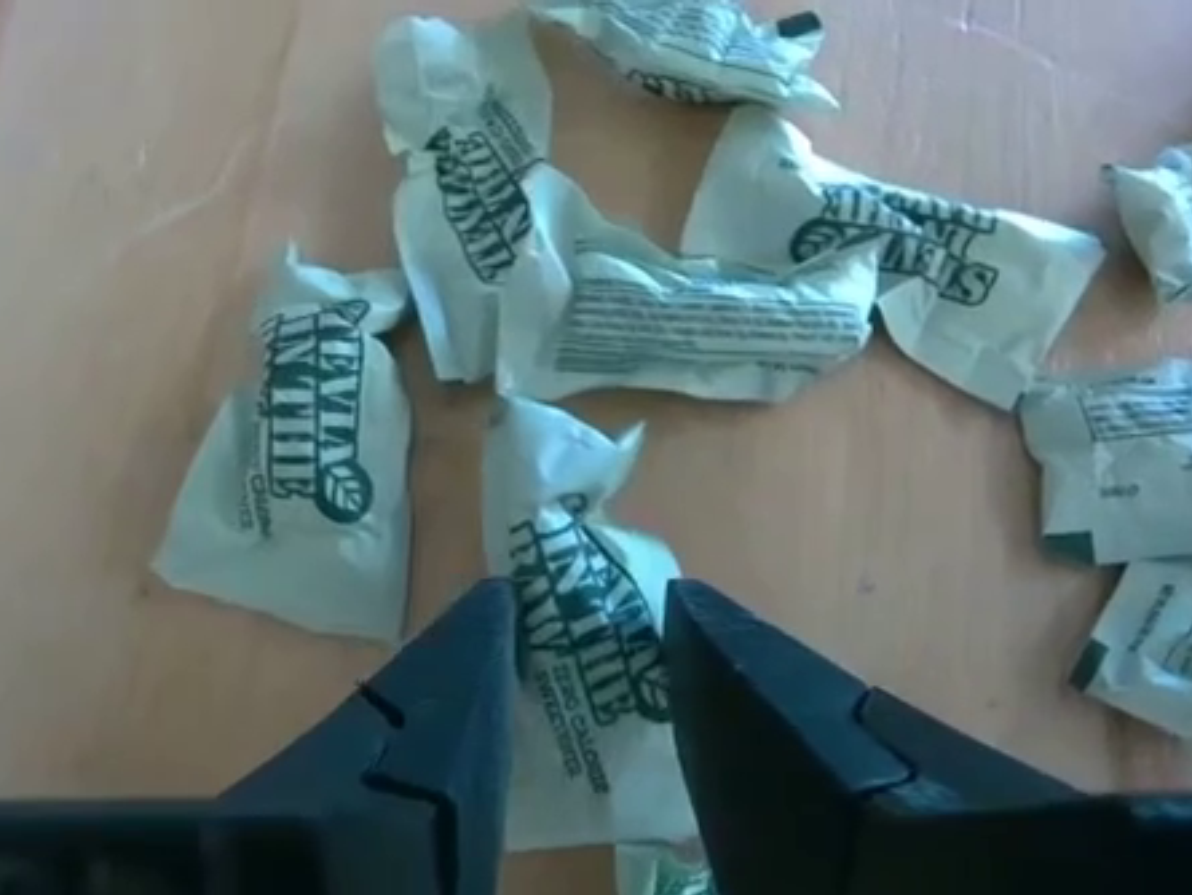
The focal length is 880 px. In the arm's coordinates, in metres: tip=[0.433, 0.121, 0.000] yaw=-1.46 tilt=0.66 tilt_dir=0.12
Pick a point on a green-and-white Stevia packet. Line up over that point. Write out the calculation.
Green-and-white Stevia packet: pixel (462, 81)
Spot straight below the gripper: (608, 626)
Gap right in the picture ≈ -0.020 m
Gap up in the picture ≈ 0.082 m
Picture right, in the arm's axes = (cos(yaw), sin(yaw)) = (cos(-1.46), sin(-1.46)) = (0.111, -0.994)
Picture up, in the arm's axes = (-sin(yaw), cos(yaw)) = (0.994, 0.111)
Move = gap right × picture right + gap up × picture up = -0.020 × (0.111, -0.994) + 0.082 × (0.994, 0.111) = (0.079, 0.029) m
New position = tip + move = (0.433, 0.121) + (0.079, 0.029) = (0.512, 0.150) m
Length of the move = √(0.079² + 0.029²) = 0.084 m
Lined up before moving (within 0.02 m)? 0.084 ≥ 0.02, so no
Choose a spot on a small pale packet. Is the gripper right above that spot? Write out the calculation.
Small pale packet: pixel (598, 786)
Spot straight below the gripper: (608, 626)
Gap right in the picture ≈ -0.001 m
Gap up in the picture ≈ -0.019 m
Picture right, in the arm's axes = (cos(yaw), sin(yaw)) = (cos(-1.46), sin(-1.46)) = (0.111, -0.994)
Picture up, in the arm's axes = (-sin(yaw), cos(yaw)) = (0.994, 0.111)
Move = gap right × picture right + gap up × picture up = -0.001 × (0.111, -0.994) + (-0.019) × (0.994, 0.111) = (-0.019, -0.001) m
New position = tip + move = (0.433, 0.121) + (-0.019, -0.001) = (0.414, 0.120) m
Length of the move = √((-0.019)² + (-0.001)²) = 0.019 m
Lined up (within 0.02 m)? 0.019 < 0.02, so yes
